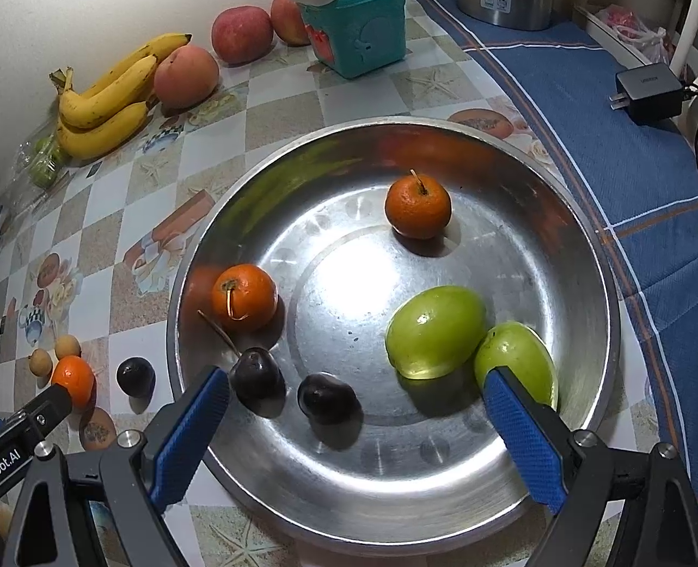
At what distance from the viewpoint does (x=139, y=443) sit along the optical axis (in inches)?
2.54

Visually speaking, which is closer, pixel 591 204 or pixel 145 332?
pixel 591 204

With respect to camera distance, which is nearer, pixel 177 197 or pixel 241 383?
pixel 241 383

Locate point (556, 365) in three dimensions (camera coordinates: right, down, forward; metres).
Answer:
(0.108, 0.043, 0.146)

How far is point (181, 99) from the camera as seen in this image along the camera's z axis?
10.86 inches

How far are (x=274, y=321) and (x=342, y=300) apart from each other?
41 mm

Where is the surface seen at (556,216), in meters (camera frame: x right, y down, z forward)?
(0.114, -0.036, 0.155)

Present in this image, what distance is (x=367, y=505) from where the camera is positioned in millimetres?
136

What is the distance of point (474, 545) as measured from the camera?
0.12m

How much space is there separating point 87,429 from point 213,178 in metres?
0.23

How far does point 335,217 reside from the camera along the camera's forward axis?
0.21m

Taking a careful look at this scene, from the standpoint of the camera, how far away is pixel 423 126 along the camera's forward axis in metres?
0.18

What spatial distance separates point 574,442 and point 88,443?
0.30m

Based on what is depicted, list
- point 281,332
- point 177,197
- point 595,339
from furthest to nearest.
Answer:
1. point 177,197
2. point 281,332
3. point 595,339

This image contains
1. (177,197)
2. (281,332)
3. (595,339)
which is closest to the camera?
(595,339)

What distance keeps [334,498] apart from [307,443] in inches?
1.31

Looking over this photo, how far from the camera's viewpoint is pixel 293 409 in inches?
6.67

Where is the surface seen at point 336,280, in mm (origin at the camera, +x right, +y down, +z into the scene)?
(-7, -2, 193)

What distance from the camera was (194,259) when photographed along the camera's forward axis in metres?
0.18

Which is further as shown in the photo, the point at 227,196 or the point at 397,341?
the point at 227,196

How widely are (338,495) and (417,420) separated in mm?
55

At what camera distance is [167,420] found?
3.01 inches

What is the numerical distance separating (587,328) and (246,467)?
0.596ft
